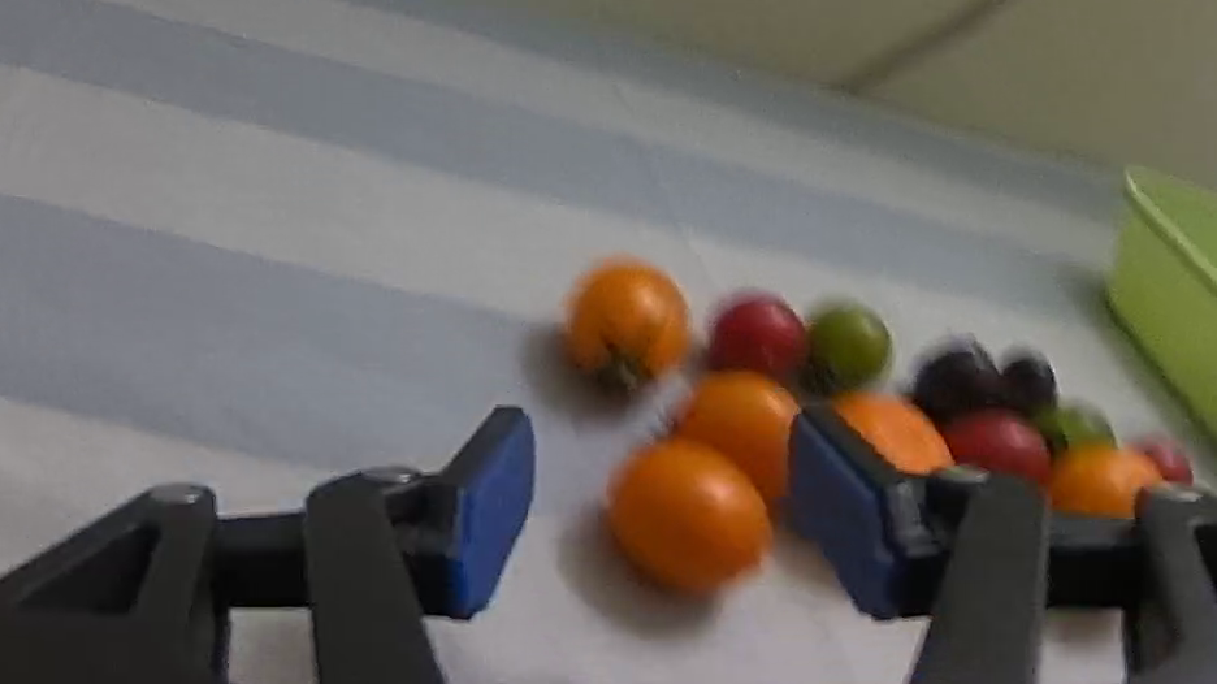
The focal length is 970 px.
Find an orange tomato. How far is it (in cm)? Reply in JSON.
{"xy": [685, 511], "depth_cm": 18.7}
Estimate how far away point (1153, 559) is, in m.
0.078
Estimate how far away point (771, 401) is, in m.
0.217
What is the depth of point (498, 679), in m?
0.159
